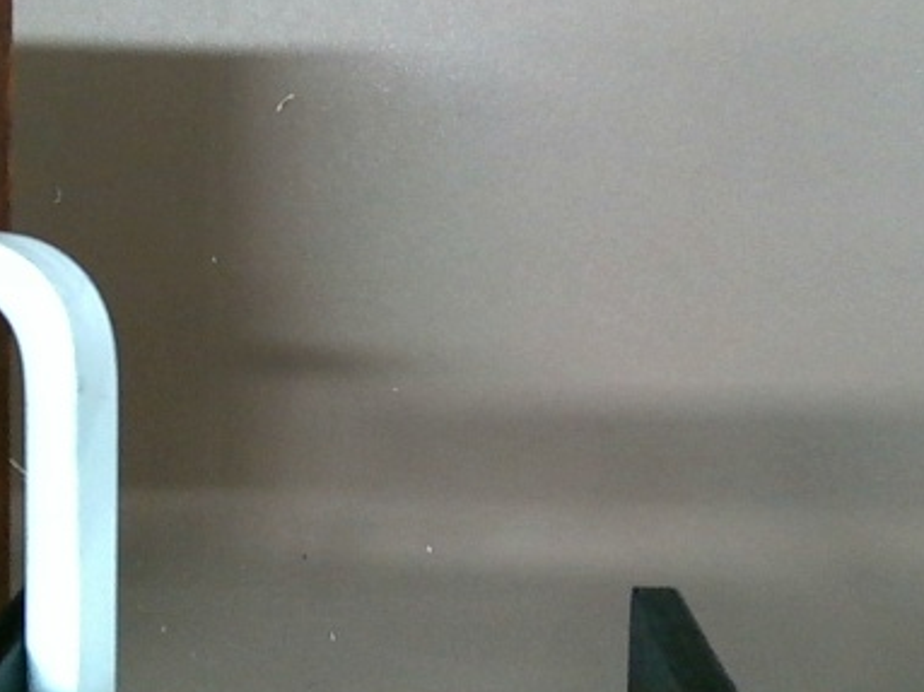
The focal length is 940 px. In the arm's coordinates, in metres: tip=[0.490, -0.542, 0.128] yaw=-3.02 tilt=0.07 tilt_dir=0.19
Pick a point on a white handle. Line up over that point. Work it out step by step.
White handle: at (54, 473)
Spot straight below the gripper: (413, 420)
Error right in the image ≈ -0.035 m
Error up in the image ≈ 0.038 m, after correcting for the viewing angle (in raw pixels, the point is below the landing spot)
Image right, in the arm's axes = (cos(yaw), sin(yaw)) = (cos(-3.02), sin(-3.02)) = (-0.993, -0.121)
Image up, in the arm's axes = (-sin(yaw), cos(yaw)) = (0.121, -0.993)
Move = error right · image right + error up · image up = -0.035 · (-0.993, -0.121) + 0.038 · (0.121, -0.993) = (0.039, -0.033) m
Target = tip + move = (0.490, -0.542) + (0.039, -0.033) = (0.529, -0.575) m
Length of the move = √(0.039² + (-0.033)²) = 0.051 m
Lined up to begin with (within 0.02 m)? 0.051 ≥ 0.02, so no
